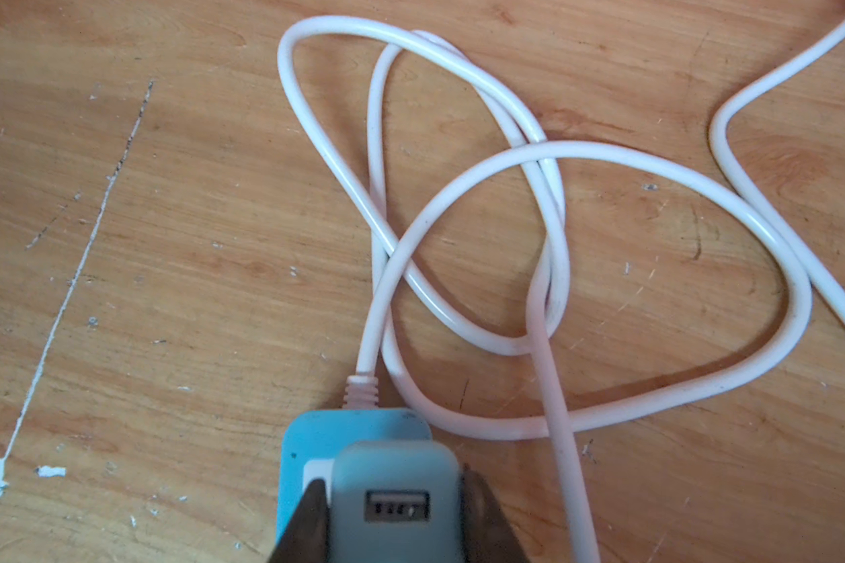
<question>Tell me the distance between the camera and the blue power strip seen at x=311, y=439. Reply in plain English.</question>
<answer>In this image, the depth of the blue power strip seen at x=311, y=439 is roughly 14.4 centimeters.</answer>
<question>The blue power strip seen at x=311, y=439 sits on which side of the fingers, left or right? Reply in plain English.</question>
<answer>Relative to the end effector, the blue power strip seen at x=311, y=439 falls on the left.</answer>
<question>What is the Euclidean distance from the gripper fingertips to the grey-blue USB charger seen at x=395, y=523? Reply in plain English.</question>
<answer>The grey-blue USB charger seen at x=395, y=523 lies roughly 0.9 centimeters from the fingertips.</answer>
